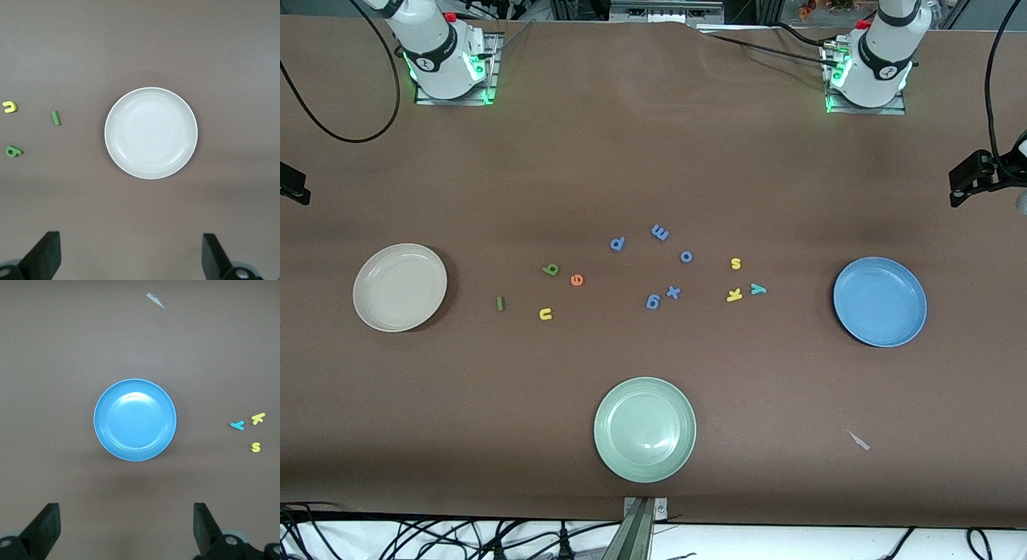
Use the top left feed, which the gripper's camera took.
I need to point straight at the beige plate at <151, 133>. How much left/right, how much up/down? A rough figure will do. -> right 2 centimetres, up 5 centimetres
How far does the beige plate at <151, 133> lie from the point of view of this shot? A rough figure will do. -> 54 centimetres
